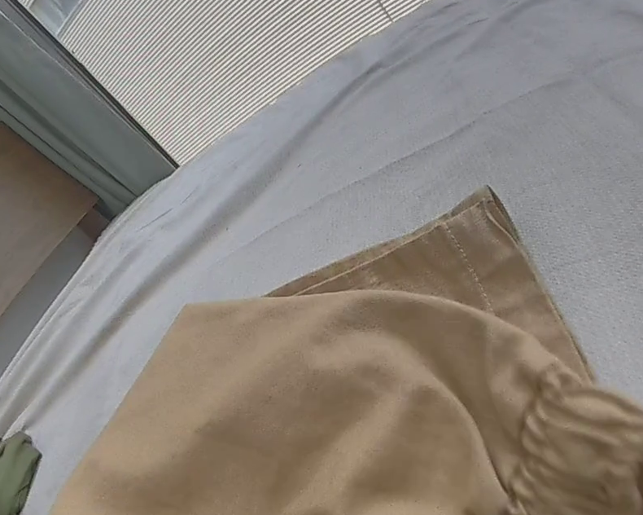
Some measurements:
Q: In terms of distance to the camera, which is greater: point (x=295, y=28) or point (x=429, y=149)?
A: Point (x=295, y=28)
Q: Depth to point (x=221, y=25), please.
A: Approximately 96.3 centimeters
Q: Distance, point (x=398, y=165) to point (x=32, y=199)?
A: Approximately 111.6 centimeters
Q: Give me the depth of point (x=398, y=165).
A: Approximately 29.1 centimeters
